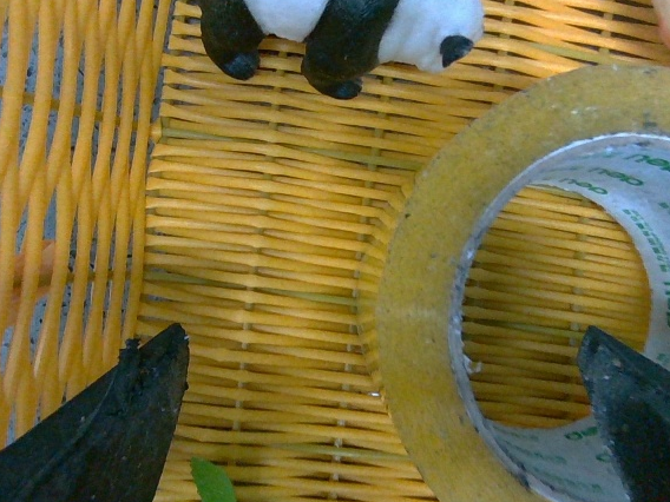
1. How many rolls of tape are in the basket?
One
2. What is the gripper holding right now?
Nothing; it looks open
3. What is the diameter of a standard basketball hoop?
18 inches, about 46 cm
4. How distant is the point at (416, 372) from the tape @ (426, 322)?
Roughly 0.010 m
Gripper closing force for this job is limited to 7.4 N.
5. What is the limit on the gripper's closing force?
The closing force is limited to 7.4 N.
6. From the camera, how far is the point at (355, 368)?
Roughly 0.142 m
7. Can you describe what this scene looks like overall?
A roll of clear, yellowish tape lies in a yellow woven basket, with a black and white panda figure near the top edge. Two dark gripper fingers reach in from the lower left and right, and a bit of something green shows at the bottom. A grey surface is visible through the gaps in the weave on the left.
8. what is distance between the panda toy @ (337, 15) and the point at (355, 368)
Roughly 0.096 m
